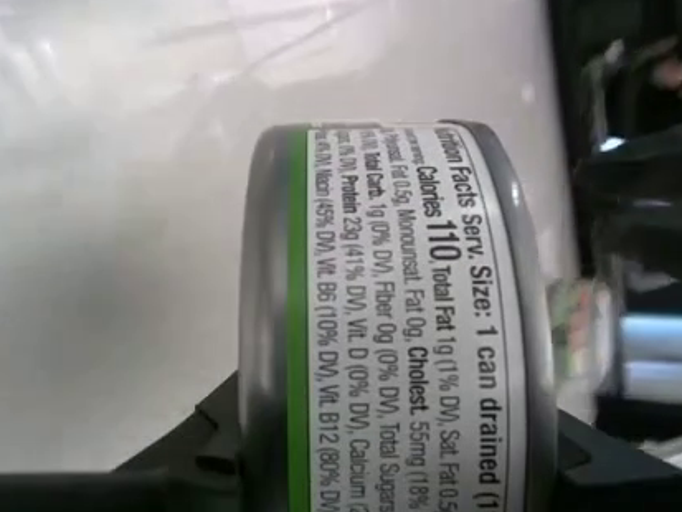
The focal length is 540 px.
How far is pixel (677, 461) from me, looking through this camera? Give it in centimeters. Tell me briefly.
It's 48.4 cm away.

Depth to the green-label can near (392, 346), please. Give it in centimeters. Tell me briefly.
About 5.6 cm.

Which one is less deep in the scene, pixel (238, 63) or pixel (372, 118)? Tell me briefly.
Pixel (238, 63) is closest.

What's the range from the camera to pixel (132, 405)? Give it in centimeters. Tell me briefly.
Pixel (132, 405) sits about 12.9 cm away.

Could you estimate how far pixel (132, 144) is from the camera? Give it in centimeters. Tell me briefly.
13.1 cm, roughly.

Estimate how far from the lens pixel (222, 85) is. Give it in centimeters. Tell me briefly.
15.5 cm.

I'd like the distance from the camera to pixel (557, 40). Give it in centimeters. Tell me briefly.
Estimated at 44.2 cm.

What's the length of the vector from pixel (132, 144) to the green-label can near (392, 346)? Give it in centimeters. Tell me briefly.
Around 10.2 cm, point to point.

